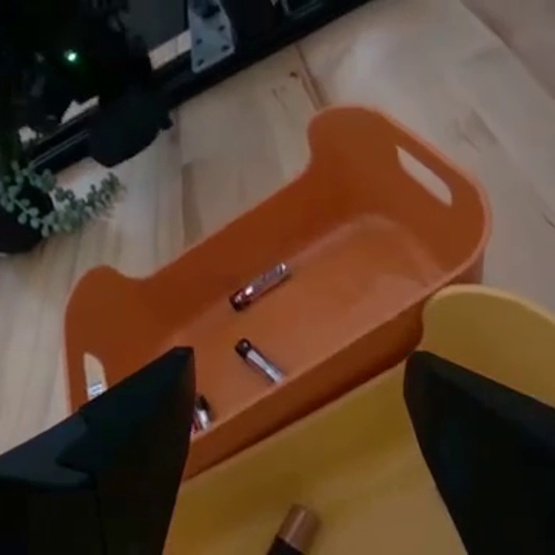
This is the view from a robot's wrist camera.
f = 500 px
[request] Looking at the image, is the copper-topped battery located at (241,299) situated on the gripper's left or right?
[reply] left
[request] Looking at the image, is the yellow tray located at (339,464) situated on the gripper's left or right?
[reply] right
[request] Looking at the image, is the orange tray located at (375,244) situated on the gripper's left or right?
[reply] right
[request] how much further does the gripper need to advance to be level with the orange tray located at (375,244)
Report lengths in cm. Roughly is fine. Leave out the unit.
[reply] 20
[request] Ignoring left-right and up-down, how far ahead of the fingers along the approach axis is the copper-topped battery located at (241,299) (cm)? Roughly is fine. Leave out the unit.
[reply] 20
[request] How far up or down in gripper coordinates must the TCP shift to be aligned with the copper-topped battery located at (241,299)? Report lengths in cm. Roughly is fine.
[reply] 6 down
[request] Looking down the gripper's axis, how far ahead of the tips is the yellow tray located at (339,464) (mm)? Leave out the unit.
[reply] 91
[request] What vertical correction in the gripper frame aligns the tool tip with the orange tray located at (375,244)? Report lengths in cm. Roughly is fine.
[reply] 3 down
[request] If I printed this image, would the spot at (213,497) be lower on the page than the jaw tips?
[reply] yes
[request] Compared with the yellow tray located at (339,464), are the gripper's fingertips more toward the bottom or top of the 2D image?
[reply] top
